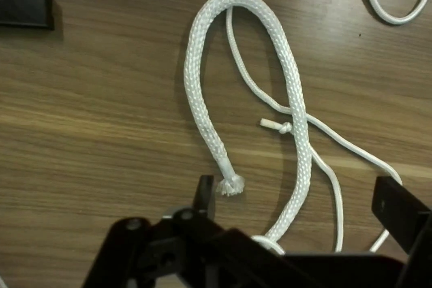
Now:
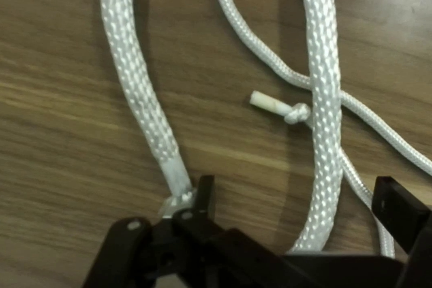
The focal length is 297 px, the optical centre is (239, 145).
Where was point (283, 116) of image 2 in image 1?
[278, 129]
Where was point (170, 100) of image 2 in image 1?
[217, 127]
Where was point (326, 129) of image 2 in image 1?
[301, 133]
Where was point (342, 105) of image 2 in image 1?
[307, 121]
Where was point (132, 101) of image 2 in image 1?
[203, 129]
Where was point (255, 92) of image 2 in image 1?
[262, 119]
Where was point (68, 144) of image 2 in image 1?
[162, 157]
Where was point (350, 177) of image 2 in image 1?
[315, 157]
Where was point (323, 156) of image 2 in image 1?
[301, 148]
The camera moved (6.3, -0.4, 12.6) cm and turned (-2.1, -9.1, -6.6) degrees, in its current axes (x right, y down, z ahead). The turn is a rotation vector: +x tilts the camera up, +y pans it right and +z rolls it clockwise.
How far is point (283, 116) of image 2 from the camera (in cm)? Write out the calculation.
In image 1: (278, 129)
Lens distortion: small
With the camera's turn undone = (278, 129) rotated by (2.1, 9.1, 6.6) degrees = (330, 125)
Shift in x = 330 - 283 = 47 px
Pixels from centre = 330 - 239 = 91 px
Depth = (focal length * move right - pixels from centre * move ahead) / shift = (297 * 6.3 - 91 * 12.6) / 47 = (1871.1 - 1146.6) / 47 = 724.5 / 47 = 15.4 cm
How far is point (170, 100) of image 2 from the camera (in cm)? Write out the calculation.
In image 1: (217, 127)
Lens distortion: small
With the camera's turn undone = (217, 127) rotated by (2.1, 9.1, 6.6) degrees = (267, 116)
Shift in x = 267 - 170 = 97 px
Pixels from centre = 267 - 239 = 28 px
Depth = (focal length * move right - pixels from centre * move ahead) / shift = (297 * 6.3 - 28 * 12.6) / 97 = (1871.1 - 352.8) / 97 = 1518.3 / 97 = 15.7 cm
